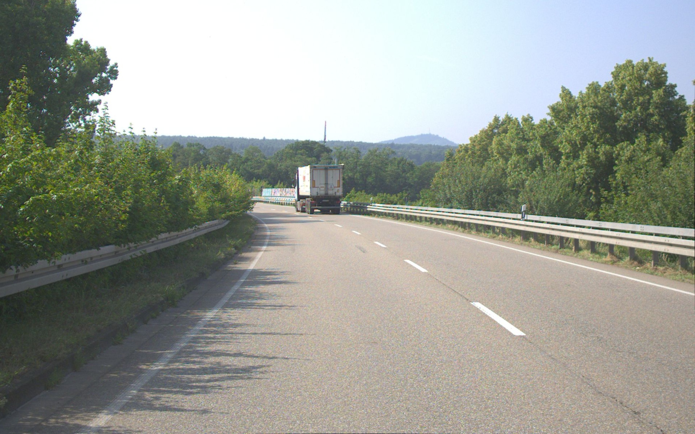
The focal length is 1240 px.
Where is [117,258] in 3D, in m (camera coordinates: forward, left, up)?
(17.59, 3.23, -0.65)

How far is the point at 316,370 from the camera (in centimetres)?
1088

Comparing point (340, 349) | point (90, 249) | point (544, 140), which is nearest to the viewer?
point (340, 349)

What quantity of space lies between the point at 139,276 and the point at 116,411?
34.5ft

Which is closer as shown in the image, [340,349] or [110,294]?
[340,349]

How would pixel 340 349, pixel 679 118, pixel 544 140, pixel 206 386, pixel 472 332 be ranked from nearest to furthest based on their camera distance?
pixel 206 386 < pixel 340 349 < pixel 472 332 < pixel 679 118 < pixel 544 140

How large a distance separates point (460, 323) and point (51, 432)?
7.46 m

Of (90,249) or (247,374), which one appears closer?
(247,374)

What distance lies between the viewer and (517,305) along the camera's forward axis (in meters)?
17.0

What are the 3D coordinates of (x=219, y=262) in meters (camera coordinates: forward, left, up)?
(25.14, 2.55, -1.01)

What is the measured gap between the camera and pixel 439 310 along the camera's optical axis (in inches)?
650

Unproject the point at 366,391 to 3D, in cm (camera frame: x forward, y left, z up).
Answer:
(972, -17, -140)

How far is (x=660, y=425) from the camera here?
823 centimetres

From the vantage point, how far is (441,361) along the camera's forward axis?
11.4 m

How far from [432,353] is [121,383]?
326 cm

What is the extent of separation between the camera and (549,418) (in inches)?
333

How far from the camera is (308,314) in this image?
16.0m

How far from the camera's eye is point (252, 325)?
14779 mm

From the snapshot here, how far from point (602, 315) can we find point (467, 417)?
7490mm

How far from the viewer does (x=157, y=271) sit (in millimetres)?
21260

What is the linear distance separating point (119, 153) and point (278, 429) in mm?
10762

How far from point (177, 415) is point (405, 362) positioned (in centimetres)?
323

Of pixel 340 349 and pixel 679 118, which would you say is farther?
pixel 679 118
